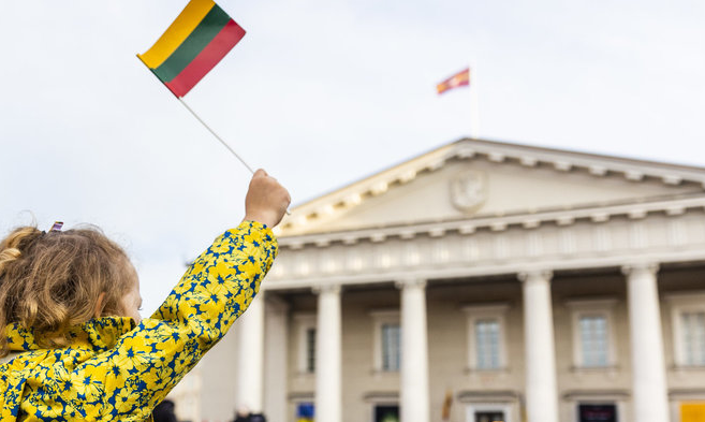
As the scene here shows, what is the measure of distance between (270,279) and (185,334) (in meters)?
31.2

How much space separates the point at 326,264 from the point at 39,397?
30495 mm

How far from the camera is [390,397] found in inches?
1298

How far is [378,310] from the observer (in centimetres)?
3406

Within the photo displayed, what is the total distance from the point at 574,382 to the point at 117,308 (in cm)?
3107

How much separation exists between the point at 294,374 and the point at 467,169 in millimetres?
12003

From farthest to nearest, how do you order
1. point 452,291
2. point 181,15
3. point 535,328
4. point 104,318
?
point 452,291, point 535,328, point 181,15, point 104,318

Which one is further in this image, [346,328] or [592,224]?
[346,328]

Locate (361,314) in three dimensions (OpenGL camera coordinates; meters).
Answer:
(0.38, -4.62, -34.51)

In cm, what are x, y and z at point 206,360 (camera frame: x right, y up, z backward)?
(-689, -704, -3593)

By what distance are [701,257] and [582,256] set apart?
12.8 feet

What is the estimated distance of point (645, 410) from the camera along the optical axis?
85.6ft

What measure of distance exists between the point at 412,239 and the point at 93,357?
29.7m

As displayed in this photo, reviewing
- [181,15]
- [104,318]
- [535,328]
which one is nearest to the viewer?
[104,318]

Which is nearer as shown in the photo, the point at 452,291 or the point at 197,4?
the point at 197,4

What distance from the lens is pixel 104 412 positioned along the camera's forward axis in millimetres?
1661

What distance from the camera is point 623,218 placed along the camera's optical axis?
28604 millimetres

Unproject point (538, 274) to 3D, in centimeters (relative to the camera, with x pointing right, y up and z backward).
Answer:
(687, -237, -2904)

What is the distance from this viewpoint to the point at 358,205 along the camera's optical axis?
108 ft

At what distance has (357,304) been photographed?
3465 cm

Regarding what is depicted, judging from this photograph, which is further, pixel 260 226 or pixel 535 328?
pixel 535 328

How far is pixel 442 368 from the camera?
32.8m

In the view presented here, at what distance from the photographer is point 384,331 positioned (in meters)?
34.2
